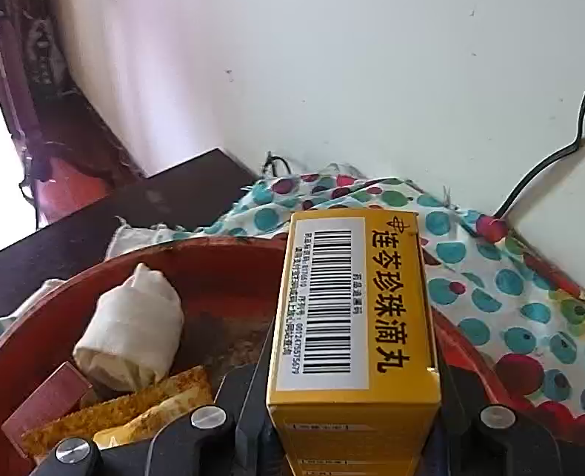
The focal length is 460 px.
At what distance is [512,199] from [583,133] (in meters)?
0.088

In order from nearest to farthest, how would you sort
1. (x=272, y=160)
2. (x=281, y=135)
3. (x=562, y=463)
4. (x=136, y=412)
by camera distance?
(x=562, y=463) < (x=136, y=412) < (x=272, y=160) < (x=281, y=135)

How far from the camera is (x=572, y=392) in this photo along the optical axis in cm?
25.3

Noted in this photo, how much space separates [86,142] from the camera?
158.1 cm

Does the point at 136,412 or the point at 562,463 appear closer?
the point at 562,463

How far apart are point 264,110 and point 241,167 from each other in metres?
0.130

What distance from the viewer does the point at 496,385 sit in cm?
22.5

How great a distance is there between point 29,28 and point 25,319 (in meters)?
2.124

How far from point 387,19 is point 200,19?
0.395 meters

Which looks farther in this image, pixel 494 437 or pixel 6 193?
pixel 6 193

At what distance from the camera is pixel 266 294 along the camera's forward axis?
0.323m

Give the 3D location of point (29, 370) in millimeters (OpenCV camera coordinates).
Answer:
(-182, 90, 265)

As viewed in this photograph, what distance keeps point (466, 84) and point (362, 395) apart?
1.052ft

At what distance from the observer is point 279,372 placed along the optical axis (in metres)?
0.083

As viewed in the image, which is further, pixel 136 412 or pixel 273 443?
pixel 136 412

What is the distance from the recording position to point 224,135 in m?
0.745

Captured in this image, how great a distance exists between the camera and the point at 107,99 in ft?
4.667

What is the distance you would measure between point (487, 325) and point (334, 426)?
0.259 m

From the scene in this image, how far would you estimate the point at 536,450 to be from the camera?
64 mm

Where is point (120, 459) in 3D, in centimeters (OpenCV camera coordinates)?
(-3.3, 4.1, 7.4)

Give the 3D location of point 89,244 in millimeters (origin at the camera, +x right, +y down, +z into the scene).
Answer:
(-284, 11, 590)

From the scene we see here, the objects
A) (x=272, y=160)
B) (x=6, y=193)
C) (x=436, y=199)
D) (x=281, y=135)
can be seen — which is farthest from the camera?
(x=6, y=193)

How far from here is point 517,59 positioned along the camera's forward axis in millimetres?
282
